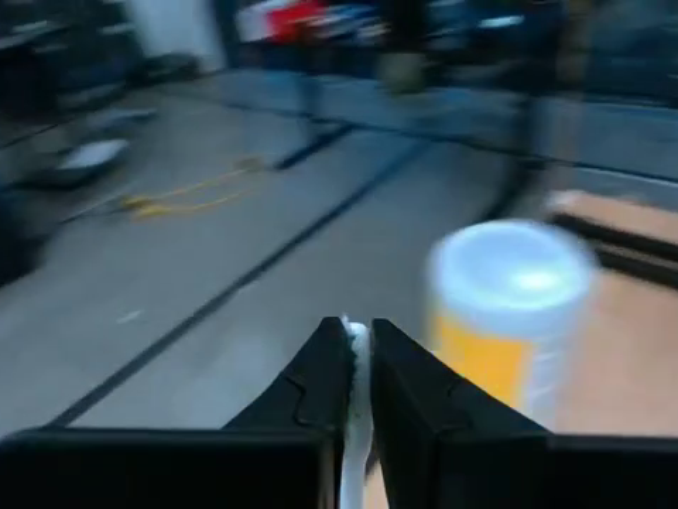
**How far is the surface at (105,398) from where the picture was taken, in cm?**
160.1 cm.

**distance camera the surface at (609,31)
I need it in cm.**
273.5 cm.

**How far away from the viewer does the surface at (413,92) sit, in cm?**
352.4 cm.

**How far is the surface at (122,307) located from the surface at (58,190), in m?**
1.558 m.

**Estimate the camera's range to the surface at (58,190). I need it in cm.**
302.6 cm.

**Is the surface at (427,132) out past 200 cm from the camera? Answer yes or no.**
Yes.

